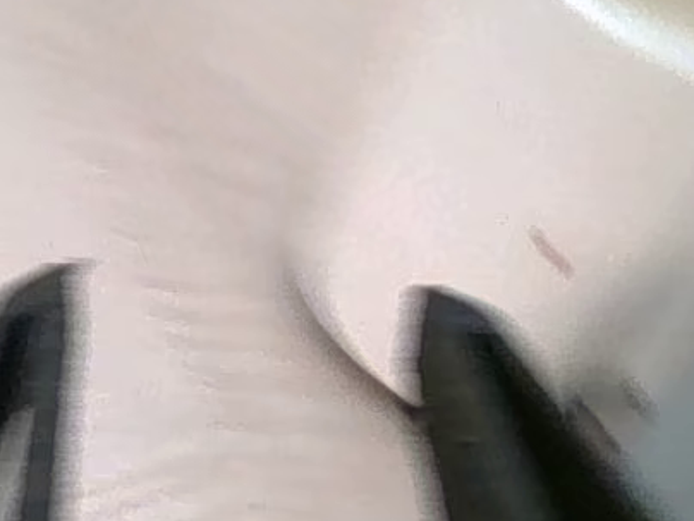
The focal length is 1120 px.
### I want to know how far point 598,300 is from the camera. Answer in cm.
54.6 centimeters

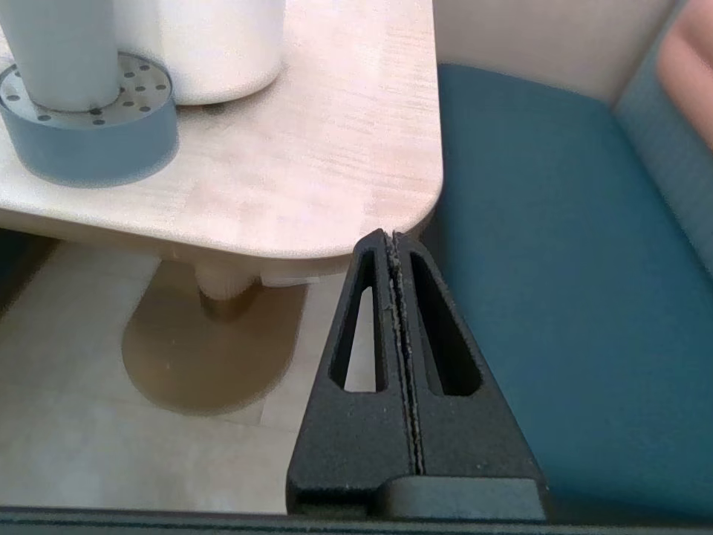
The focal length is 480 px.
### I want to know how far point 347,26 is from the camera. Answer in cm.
65.4 centimeters

